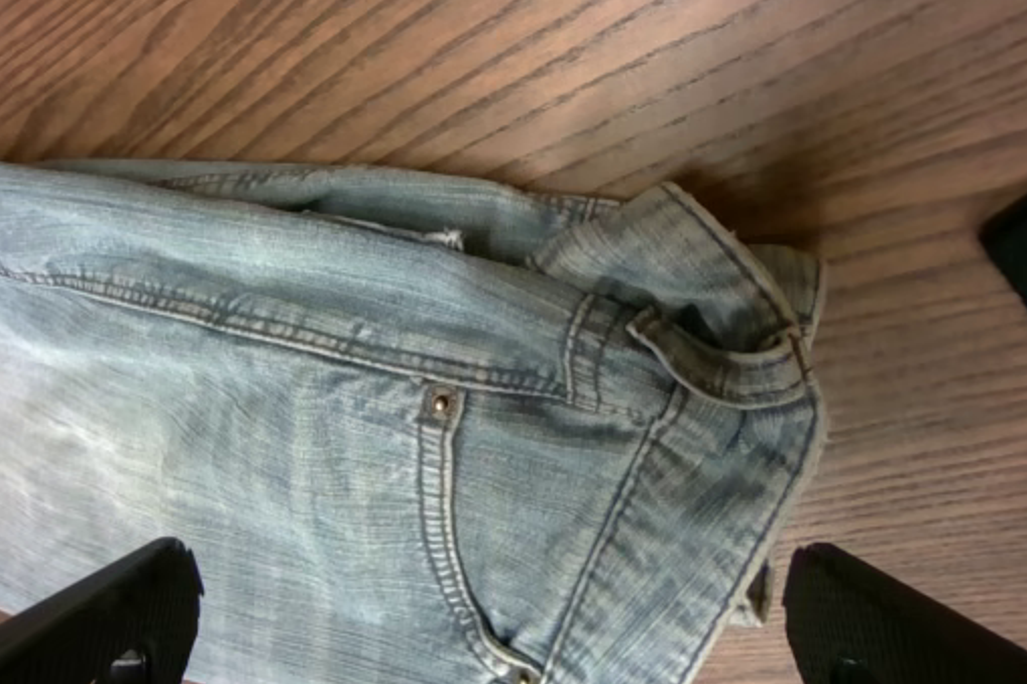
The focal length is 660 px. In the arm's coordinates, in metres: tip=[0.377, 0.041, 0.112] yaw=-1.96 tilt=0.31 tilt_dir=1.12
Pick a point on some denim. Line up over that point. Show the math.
Denim: at (440, 388)
Going straight down, the gripper lands at: (601, 326)
Gap right in the image ≈ -0.048 m
Gap up in the image ≈ -0.027 m
Image right, in the arm's axes = (cos(yaw), sin(yaw)) = (cos(-1.96), sin(-1.96)) = (-0.379, -0.925)
Image up, in the arm's axes = (-sin(yaw), cos(yaw)) = (0.925, -0.379)
Move = gap right * image right + gap up * image up = -0.048 * (-0.379, -0.925) + (-0.027) * (0.925, -0.379) = (-0.007, 0.055) m
Goal = tip + move = (0.377, 0.041) + (-0.007, 0.055) = (0.370, 0.096) m
Distance to move = sqrt((-0.007)^2 + 0.055^2) = 0.055 m
Already lined up (within 0.02 m)? 0.055 >= 0.02, so no
